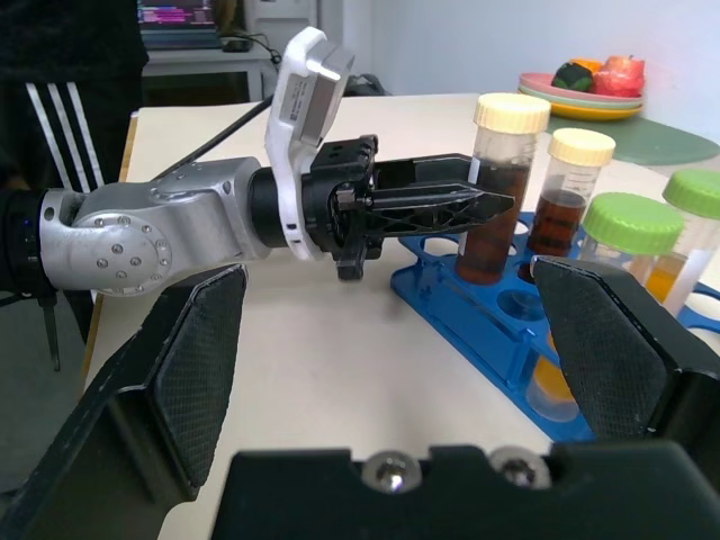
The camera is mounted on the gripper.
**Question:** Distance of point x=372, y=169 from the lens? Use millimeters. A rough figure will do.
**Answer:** I'd estimate 245 mm.

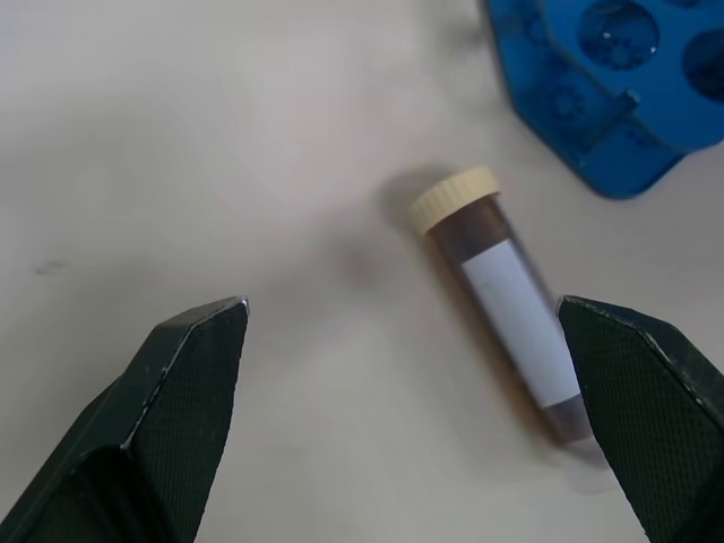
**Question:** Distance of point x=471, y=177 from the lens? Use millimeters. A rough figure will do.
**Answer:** I'd estimate 158 mm.

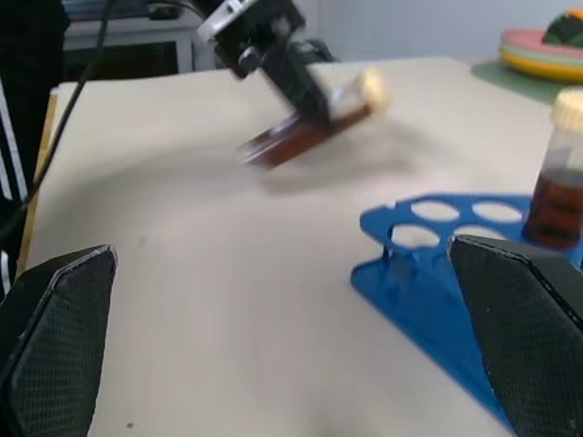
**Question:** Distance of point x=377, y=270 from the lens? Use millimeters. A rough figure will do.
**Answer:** I'd estimate 312 mm.

